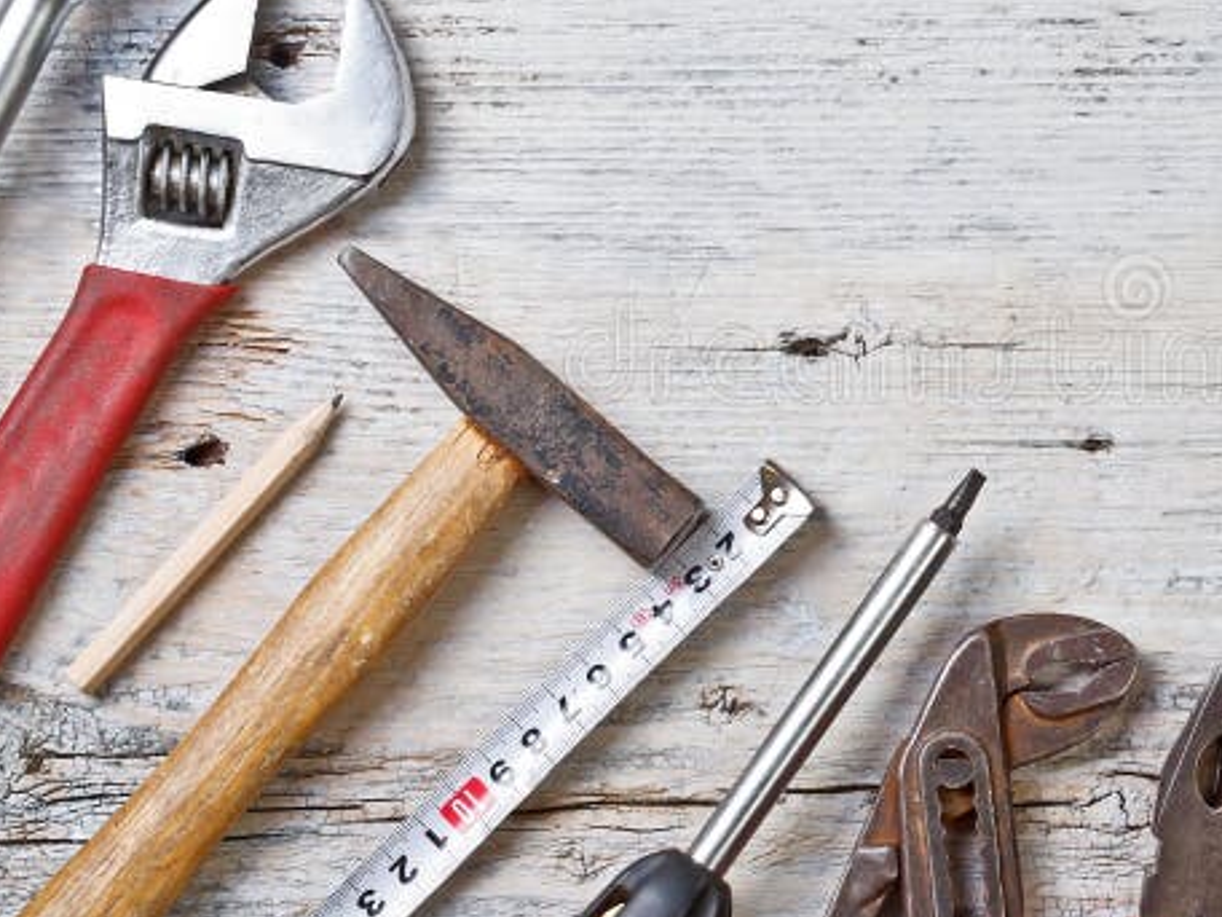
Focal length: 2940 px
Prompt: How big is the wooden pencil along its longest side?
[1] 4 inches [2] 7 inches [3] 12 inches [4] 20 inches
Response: [1] 4 inches

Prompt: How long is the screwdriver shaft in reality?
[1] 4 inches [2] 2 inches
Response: [1] 4 inches

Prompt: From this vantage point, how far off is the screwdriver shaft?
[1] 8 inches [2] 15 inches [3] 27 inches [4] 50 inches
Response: [3] 27 inches

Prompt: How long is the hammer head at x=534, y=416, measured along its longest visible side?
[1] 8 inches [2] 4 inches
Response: [2] 4 inches

